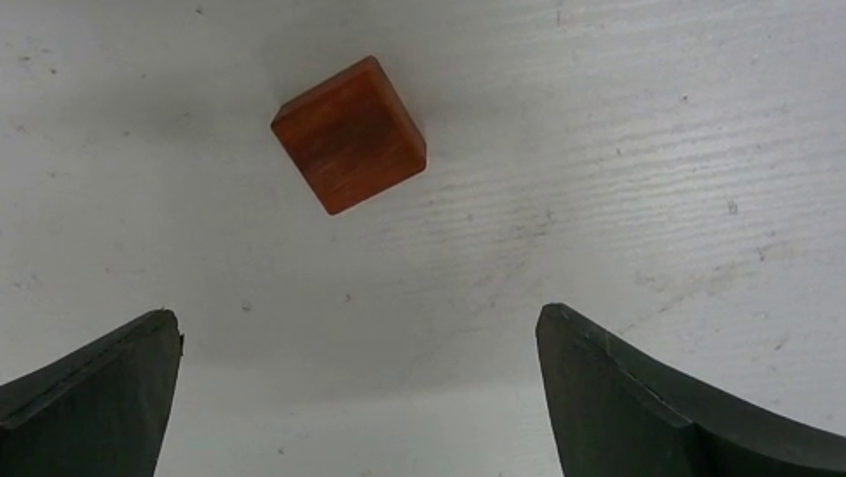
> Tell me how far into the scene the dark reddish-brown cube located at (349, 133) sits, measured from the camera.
0.170 m
